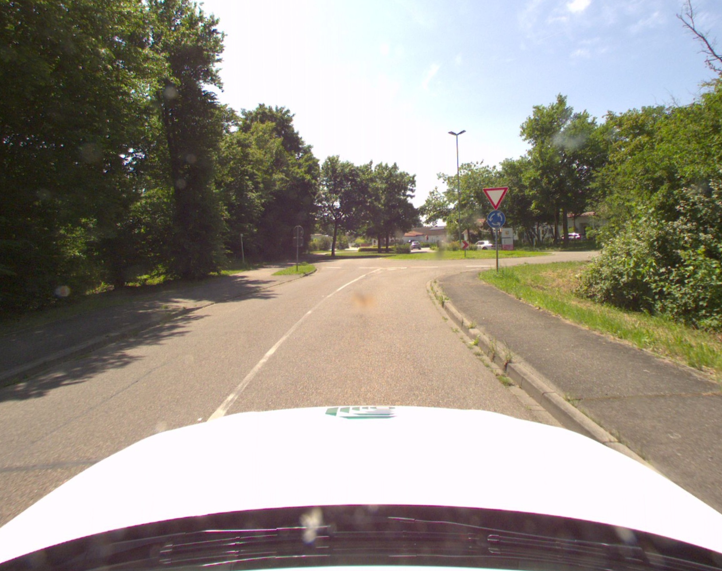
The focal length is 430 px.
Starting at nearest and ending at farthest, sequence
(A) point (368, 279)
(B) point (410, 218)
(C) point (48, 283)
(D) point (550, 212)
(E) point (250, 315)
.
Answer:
(E) point (250, 315), (C) point (48, 283), (A) point (368, 279), (D) point (550, 212), (B) point (410, 218)

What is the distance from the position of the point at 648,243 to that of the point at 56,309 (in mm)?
15906

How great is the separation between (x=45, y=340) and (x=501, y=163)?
167ft

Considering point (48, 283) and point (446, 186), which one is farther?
point (446, 186)

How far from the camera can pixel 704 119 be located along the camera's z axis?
9905 millimetres

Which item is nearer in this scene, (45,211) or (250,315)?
(250,315)

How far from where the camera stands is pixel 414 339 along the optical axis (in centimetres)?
691

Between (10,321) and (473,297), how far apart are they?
454 inches

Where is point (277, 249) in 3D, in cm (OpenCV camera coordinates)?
(-710, -308, 3594)

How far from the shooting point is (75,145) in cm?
990

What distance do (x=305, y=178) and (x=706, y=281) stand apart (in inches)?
1359

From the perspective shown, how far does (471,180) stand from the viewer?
52081 mm

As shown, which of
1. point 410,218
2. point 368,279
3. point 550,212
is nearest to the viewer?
point 368,279

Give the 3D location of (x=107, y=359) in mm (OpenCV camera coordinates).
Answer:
(-3730, 1055, 6400)

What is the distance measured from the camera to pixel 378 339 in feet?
22.9

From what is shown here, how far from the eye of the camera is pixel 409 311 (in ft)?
31.9

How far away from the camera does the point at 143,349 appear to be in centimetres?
699

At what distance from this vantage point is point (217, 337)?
24.6 ft

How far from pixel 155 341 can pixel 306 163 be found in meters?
40.4

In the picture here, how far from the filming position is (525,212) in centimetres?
4869

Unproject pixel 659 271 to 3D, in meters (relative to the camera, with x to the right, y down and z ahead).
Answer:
(6.75, -0.35, 9.88)

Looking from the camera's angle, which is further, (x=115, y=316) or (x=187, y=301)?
(x=187, y=301)

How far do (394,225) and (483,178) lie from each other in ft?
46.2
